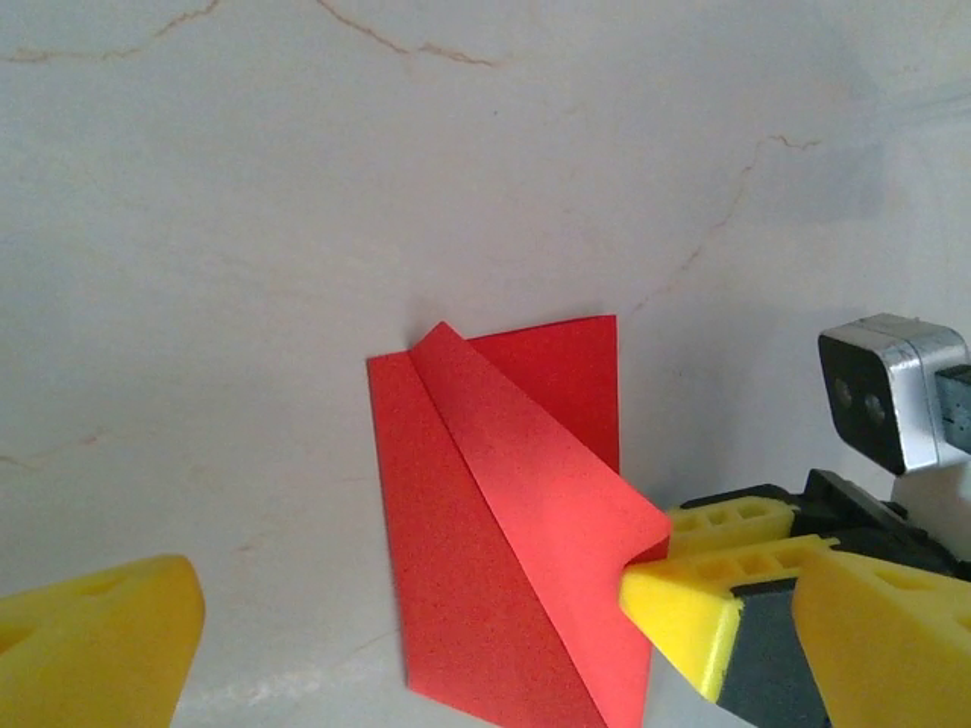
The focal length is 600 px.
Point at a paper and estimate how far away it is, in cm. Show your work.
Pixel: (518, 527)
Edge pixels: (390, 545), (656, 511)
Span in the image = √((656 - 390)² + (545 - 511)²) = 268 px
Actual span ≈ 8.4 cm
Distance = focal length × actual span / span in the image = 600 × 8.4 / 268 = 18.8 cm
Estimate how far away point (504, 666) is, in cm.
19.3
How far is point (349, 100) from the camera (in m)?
0.147
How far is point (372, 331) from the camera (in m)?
0.158
